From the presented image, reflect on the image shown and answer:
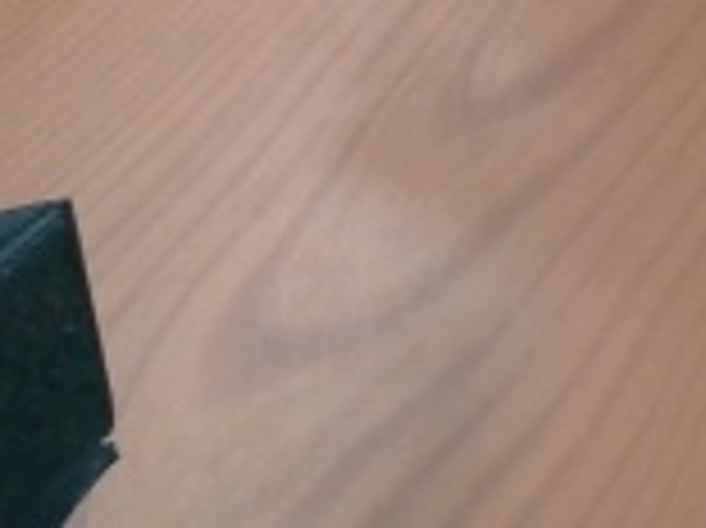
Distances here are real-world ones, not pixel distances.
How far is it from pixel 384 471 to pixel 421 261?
0.045m

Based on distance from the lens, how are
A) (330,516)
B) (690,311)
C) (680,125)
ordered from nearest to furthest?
(330,516) → (690,311) → (680,125)

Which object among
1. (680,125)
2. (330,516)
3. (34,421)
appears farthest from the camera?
(680,125)

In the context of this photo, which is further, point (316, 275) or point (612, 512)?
point (316, 275)

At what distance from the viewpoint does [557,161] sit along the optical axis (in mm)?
216

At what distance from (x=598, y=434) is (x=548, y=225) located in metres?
0.047

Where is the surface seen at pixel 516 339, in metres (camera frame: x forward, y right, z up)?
(0.196, 0.033, -0.015)

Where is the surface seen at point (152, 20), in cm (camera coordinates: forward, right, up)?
(22.9, -4.2, 5.3)

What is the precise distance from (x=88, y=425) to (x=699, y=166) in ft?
0.542

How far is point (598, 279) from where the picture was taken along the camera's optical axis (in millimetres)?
202

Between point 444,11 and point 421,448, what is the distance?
0.106m

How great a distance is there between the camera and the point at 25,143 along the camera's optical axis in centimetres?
21.4

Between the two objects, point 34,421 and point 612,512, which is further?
point 612,512

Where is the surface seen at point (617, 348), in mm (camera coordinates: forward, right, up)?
(195, 54, -17)

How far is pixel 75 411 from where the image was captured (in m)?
0.089

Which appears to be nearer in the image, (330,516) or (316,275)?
(330,516)

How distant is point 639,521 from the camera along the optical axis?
17.8 centimetres

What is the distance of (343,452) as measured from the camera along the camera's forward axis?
0.604 ft

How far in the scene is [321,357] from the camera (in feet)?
0.633

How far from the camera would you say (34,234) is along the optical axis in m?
0.084

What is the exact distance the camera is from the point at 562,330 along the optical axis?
19.7 centimetres

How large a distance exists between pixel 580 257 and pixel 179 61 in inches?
3.77
